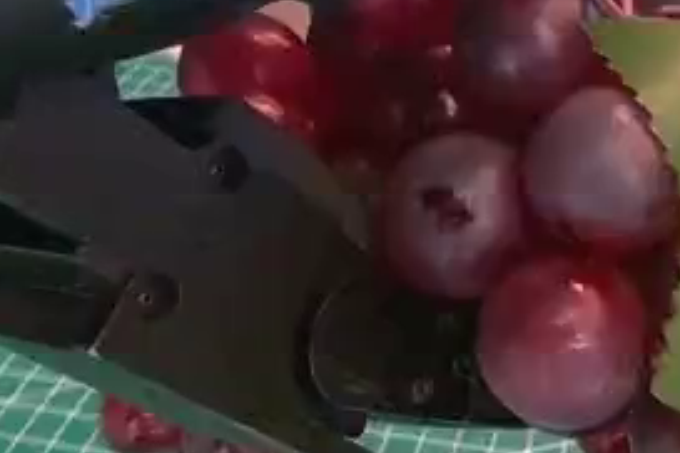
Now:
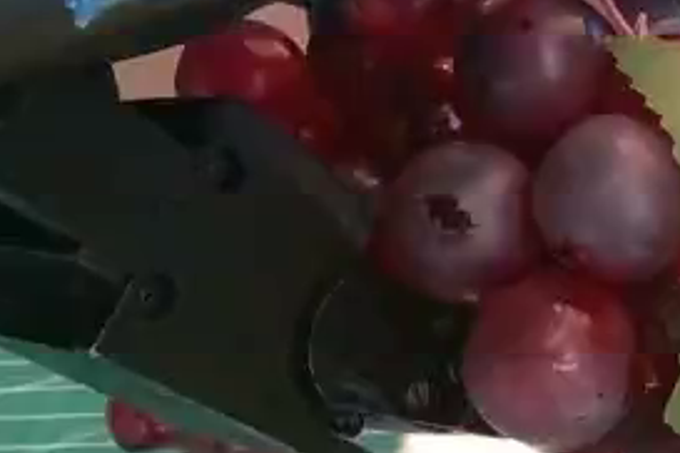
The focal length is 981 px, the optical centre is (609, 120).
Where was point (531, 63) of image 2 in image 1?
moved
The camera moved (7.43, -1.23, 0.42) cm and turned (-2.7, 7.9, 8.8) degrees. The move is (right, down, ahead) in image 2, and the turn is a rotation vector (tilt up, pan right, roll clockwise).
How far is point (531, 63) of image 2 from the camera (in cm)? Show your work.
In image 1: it moved, so can't triangulate
Estimated depth ≈ 10.5 cm
